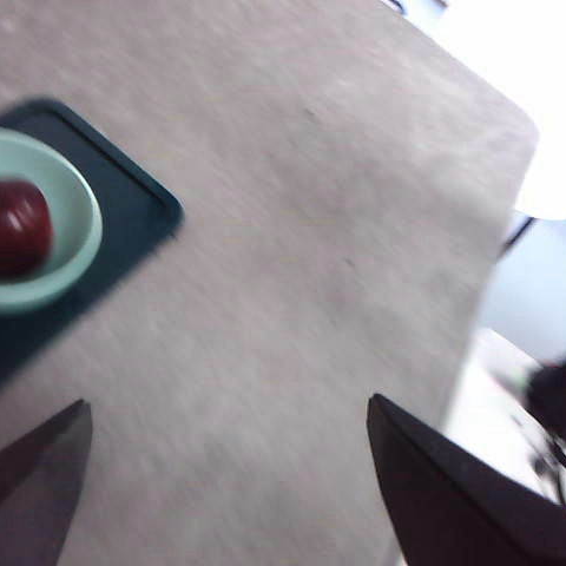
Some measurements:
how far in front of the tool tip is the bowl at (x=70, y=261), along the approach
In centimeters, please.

22.5

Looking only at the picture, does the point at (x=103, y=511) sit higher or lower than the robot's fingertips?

lower

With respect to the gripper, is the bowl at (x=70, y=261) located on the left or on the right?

left

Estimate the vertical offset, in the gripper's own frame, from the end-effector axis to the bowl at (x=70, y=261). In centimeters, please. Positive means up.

-3.6

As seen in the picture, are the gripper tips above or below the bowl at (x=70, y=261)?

below

